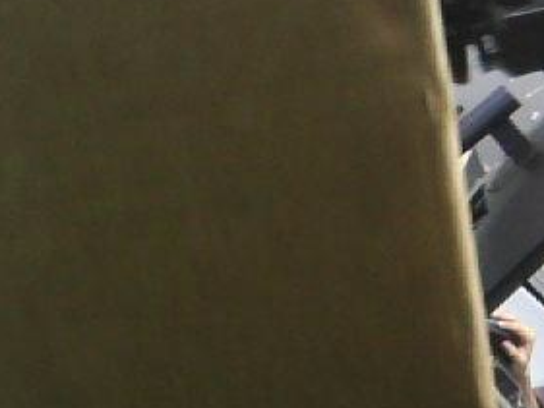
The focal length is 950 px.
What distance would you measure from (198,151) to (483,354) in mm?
41

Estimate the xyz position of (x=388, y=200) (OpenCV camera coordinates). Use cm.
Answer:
(1.3, 0.0, 10.8)

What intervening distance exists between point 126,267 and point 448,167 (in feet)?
0.123

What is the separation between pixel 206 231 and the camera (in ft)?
0.355

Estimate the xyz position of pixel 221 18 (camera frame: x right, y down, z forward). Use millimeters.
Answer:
(-5, -20, 102)

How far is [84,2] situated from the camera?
0.332 ft

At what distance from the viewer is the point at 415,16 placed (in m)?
0.102

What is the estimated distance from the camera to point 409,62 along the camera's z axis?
0.104m

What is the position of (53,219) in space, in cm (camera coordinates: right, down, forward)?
(-2.5, 0.2, 10.8)

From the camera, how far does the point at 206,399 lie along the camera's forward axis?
0.114 m

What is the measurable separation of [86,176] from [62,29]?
16 mm

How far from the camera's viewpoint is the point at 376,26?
0.103 meters

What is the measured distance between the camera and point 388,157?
106 millimetres

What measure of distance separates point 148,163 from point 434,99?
0.032 m

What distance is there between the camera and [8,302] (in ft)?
0.361

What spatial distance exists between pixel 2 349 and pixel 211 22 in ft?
0.150

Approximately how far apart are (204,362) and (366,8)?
44mm

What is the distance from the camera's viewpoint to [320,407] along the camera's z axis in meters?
0.114
